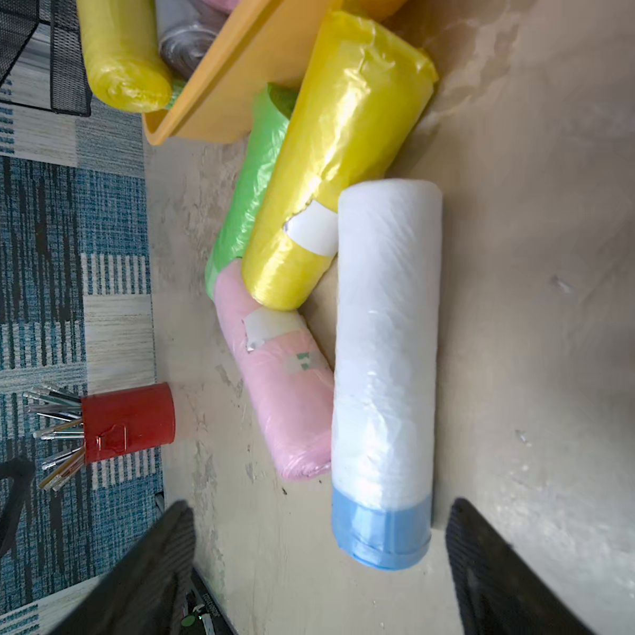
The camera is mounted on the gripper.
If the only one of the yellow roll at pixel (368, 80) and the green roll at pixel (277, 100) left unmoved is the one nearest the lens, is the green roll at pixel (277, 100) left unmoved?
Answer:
no
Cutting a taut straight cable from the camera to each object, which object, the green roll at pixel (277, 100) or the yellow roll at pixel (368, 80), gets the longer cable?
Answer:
the green roll
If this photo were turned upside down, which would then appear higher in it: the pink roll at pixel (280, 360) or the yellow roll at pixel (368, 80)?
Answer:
the pink roll
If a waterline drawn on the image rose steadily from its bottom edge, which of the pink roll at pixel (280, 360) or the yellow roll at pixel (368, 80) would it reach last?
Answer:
the yellow roll
